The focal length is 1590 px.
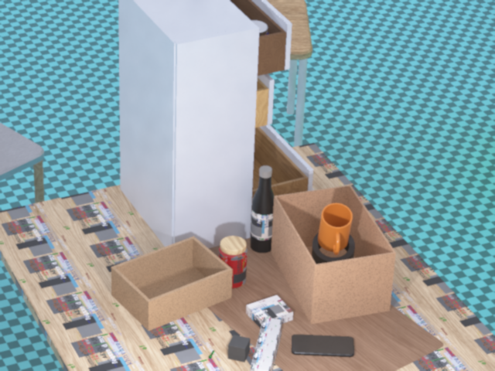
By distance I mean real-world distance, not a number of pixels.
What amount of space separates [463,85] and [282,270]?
7.436 feet

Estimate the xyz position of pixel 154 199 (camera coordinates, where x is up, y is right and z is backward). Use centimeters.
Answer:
(-3.4, -23.3, -397.5)

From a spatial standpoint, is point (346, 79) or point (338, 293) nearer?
point (338, 293)

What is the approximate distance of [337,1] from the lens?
6520 mm

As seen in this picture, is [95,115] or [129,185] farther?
[95,115]

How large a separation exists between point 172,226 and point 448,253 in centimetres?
141.1

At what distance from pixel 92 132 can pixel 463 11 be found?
5.810 ft

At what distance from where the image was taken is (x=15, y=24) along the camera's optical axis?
6253 mm

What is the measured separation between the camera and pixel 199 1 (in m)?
3.81

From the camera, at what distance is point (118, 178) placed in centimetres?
534.0

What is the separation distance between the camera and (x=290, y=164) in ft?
13.49

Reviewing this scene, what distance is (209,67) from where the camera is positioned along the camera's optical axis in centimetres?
369.6

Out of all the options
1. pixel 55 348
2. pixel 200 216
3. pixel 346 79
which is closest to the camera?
pixel 55 348

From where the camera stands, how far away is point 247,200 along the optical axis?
3.96 m

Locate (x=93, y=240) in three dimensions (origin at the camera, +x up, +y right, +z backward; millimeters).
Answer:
(-139, -386, -3993)

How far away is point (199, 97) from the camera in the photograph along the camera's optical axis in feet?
12.22

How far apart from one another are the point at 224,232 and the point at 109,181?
141.3 cm
